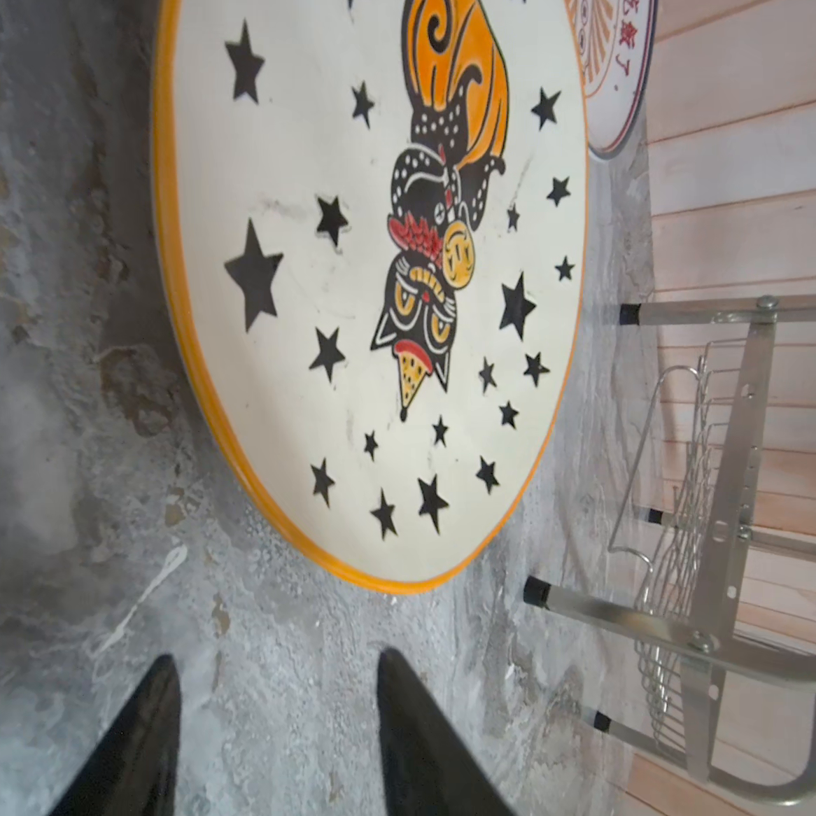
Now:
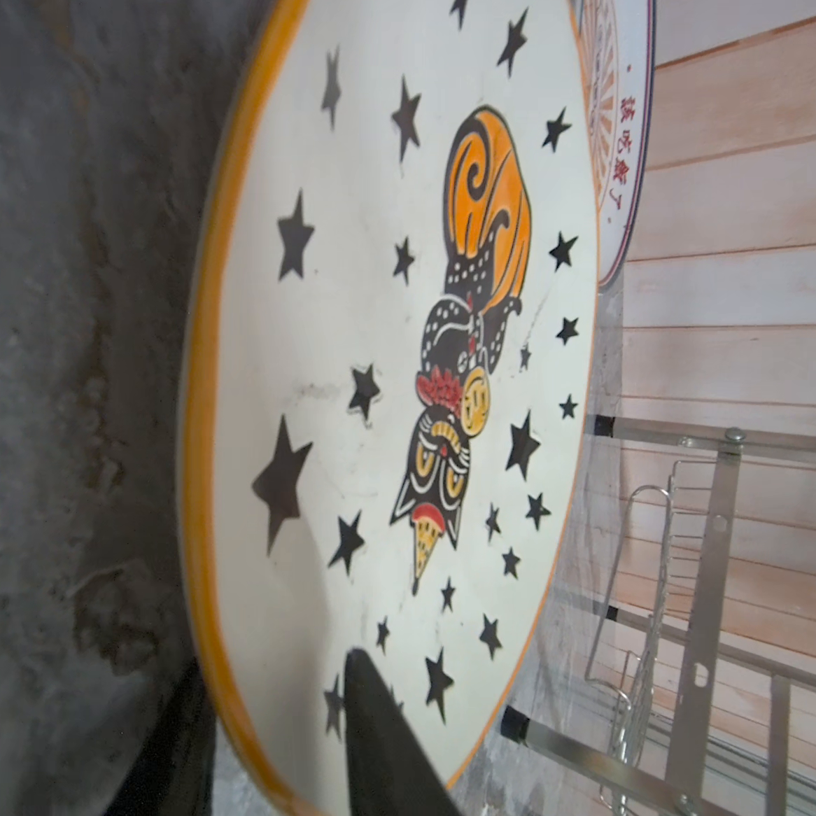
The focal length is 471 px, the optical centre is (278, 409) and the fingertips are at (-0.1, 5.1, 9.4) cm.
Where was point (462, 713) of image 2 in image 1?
[457, 531]
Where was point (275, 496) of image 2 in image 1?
[249, 287]
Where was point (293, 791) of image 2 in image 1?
[289, 520]
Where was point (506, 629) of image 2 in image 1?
[504, 472]
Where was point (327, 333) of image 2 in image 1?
[287, 158]
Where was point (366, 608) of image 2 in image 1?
[351, 416]
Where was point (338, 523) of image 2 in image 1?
[315, 333]
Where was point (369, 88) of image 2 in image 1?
out of view
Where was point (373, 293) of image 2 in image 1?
[332, 130]
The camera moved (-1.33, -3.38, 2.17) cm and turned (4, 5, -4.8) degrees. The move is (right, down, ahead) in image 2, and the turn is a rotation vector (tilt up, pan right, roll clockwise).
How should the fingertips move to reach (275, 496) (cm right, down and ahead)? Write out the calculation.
In image 1: (249, 287)
Lens distortion: small, but non-square pixels can throw off triangulation
Estimated depth: about 8.5 cm
Right of the camera = (x - centre x) * depth / focal length = (275 - 278) * 8.5 / 471 = -0.1 cm
Down from the camera = (y - centre y) * depth / focal length = (496 - 409) * 8.5 / 471 = 1.6 cm
From the fingertips = (right, down, depth) - fingertips = (-0.1, 1.6, 8.5) - (-0.1, 5.1, 9.4) = (0.0, -3.5, -0.9) cm
Between the fingers? no
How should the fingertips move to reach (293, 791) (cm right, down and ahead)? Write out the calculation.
In image 1: (289, 520)
Lens distortion: small
With the camera's turn undone = (289, 520) rotated by (-4, -5, 4.8) degrees = (237, 554)
Disparity in y = 554 - 791 = -237 px
Pixels from centre = 554 - 409 = 145 px
Depth = (focal length * move down - pixels from centre * move ahead) / disparity = (471 * (-3.38) - 145 * 2.17) / (-237) = (-1591.98 - 314.65) / (-237) = -1906.63 / (-237) = 8.0 cm
Right of the camera: about 0.3 cm
Down from the camera: about 6.1 cm
From the fingertips = (right, down, depth) - fingertips = (0.3, 6.1, 8.0) - (-0.1, 5.1, 9.4) = (0.4, 1.0, -1.4) cm
Between the fingers? yes
